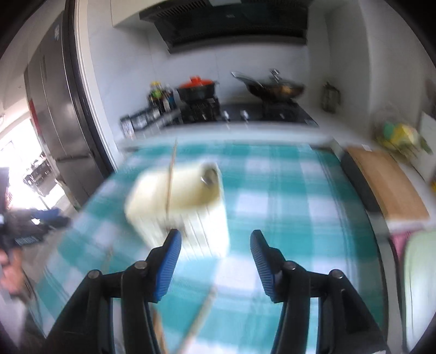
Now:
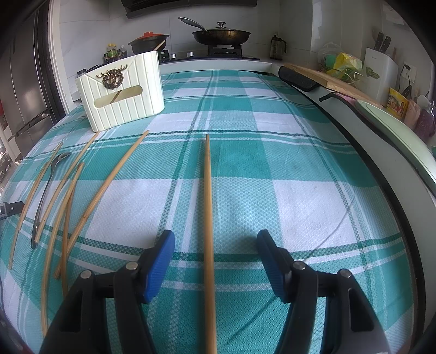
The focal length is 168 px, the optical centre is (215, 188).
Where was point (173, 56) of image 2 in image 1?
[226, 115]
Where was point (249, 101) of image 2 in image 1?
[312, 238]
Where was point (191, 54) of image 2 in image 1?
[245, 114]
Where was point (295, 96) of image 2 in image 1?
[354, 209]
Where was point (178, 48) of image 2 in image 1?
[227, 92]
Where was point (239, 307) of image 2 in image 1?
out of view
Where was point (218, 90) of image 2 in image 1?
[282, 206]
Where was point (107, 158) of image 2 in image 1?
[182, 311]
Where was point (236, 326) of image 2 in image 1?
out of view
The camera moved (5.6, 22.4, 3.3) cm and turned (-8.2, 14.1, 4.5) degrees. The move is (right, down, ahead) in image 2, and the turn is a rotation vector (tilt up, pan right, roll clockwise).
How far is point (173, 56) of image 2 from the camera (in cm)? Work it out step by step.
Same point in image 1: (226, 115)
Lens distortion: too large to triangulate
Depth ≈ 61.8 cm
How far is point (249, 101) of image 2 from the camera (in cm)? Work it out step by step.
Same point in image 1: (312, 238)
Lens distortion: too large to triangulate
Depth ≈ 31.0 cm
